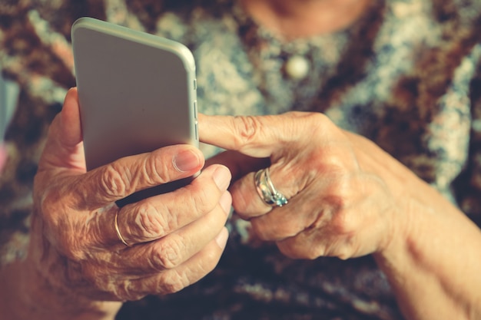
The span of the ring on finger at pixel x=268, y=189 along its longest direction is 2.5 cm.
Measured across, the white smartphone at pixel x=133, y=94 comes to 6.6 cm.
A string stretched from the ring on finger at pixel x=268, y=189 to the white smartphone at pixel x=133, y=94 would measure 10.4 cm.
